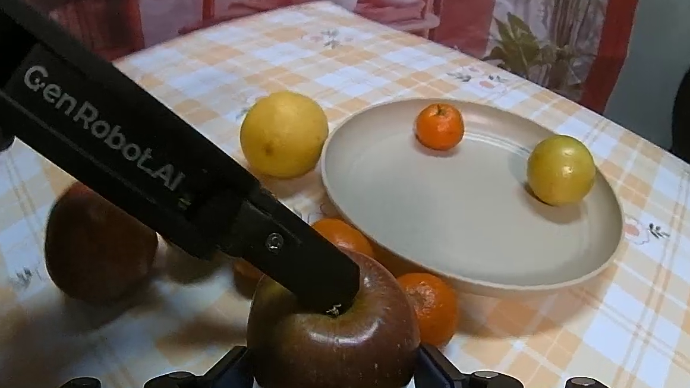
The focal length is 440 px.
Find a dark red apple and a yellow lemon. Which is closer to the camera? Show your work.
Dark red apple: pixel (325, 369), depth ≈ 11.6 cm
Yellow lemon: pixel (283, 133), depth ≈ 25.7 cm
Compare the depths: 11.6 < 25.7
Closer: dark red apple
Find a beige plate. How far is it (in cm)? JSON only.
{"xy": [458, 213], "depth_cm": 26.6}
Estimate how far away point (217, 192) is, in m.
0.079
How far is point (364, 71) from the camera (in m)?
0.427
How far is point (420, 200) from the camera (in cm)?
27.4
